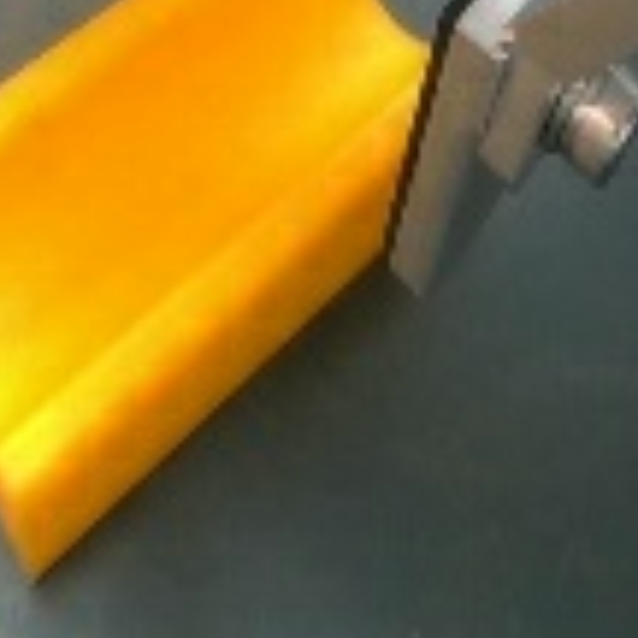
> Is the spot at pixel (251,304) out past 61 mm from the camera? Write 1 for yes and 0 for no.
1
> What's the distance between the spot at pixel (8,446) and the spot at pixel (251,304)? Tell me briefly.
approx 39 mm
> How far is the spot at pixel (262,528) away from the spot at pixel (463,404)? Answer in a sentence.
I get 40 mm.
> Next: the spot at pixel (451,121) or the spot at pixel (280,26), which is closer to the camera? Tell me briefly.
The spot at pixel (451,121).
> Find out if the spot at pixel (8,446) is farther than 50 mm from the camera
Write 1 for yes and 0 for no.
1
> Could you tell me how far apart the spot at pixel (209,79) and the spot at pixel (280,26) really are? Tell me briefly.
Looks like 17 mm.
